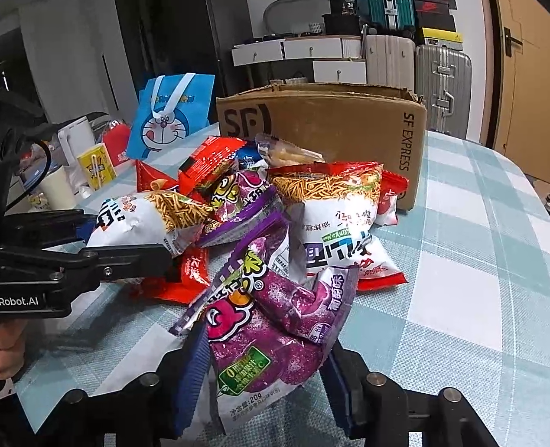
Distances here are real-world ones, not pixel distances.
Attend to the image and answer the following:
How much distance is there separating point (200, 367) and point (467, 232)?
251 millimetres

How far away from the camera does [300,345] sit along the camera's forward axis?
0.09m

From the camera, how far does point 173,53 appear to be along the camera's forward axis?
194.7 cm

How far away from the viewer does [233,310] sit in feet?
0.34

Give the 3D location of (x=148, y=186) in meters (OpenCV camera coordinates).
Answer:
(-0.105, -0.034, 0.204)

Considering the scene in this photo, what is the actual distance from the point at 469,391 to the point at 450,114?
1.68m

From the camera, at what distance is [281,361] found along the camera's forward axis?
0.09 m

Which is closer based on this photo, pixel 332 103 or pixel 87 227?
pixel 87 227

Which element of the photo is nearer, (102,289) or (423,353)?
(423,353)

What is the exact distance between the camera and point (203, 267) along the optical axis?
0.18m

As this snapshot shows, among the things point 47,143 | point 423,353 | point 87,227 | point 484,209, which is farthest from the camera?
point 47,143

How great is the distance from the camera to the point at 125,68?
7.344 feet

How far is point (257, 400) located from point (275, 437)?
0.120 feet

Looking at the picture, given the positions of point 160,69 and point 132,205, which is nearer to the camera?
point 132,205

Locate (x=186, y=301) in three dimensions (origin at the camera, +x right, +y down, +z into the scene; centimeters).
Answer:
(-5.8, 5.0, 16.2)

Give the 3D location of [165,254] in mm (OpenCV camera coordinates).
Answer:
(-64, 17, 146)

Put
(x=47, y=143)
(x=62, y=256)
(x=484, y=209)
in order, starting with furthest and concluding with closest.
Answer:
(x=47, y=143)
(x=484, y=209)
(x=62, y=256)

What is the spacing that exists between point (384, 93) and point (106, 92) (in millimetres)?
3447

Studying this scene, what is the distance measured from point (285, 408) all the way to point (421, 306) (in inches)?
4.29

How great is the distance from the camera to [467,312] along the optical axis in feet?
0.46

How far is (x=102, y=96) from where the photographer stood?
2522mm

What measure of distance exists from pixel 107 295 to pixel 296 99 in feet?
0.77

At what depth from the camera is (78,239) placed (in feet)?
0.51
